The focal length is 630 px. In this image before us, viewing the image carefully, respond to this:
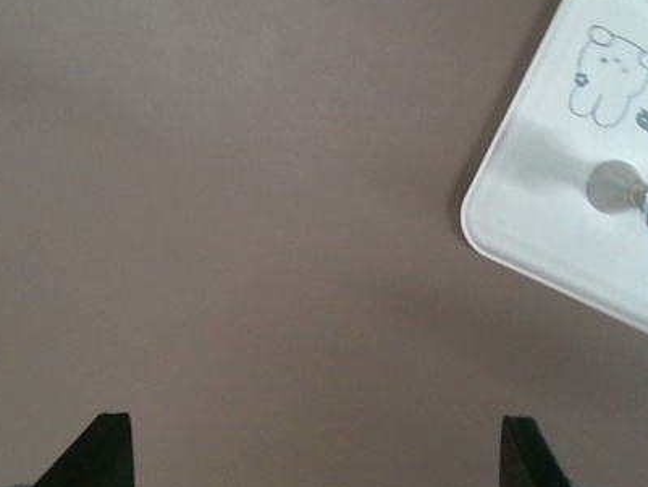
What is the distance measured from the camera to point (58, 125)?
47.6 cm

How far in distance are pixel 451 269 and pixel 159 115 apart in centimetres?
24.9

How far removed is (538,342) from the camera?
0.487 meters

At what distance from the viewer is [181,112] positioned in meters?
0.467

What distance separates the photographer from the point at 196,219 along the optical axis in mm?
484

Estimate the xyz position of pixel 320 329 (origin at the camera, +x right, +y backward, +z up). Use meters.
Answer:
(-0.002, -0.498, -0.067)

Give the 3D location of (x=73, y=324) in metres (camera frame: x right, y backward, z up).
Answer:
(-0.198, -0.509, -0.064)

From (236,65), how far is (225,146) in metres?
0.060

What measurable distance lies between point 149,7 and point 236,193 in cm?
14.8

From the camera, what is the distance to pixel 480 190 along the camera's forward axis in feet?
1.516

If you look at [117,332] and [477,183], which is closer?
[477,183]

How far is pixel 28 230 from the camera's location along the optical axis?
49.5 centimetres

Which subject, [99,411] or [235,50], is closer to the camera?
[235,50]

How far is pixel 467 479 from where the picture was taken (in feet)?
1.692

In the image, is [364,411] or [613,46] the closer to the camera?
[613,46]

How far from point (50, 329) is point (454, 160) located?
0.344 meters

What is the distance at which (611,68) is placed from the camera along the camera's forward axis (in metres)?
0.438

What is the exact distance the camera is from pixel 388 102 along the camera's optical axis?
455 millimetres

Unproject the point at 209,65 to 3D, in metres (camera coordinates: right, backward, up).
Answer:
(-0.084, -0.459, 0.131)

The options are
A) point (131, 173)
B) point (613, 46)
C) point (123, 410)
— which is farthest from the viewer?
point (123, 410)

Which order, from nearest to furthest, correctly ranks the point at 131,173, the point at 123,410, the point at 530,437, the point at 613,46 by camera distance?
the point at 530,437
the point at 613,46
the point at 131,173
the point at 123,410

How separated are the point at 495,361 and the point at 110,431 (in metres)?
0.398

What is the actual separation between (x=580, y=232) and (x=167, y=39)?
13.36 inches
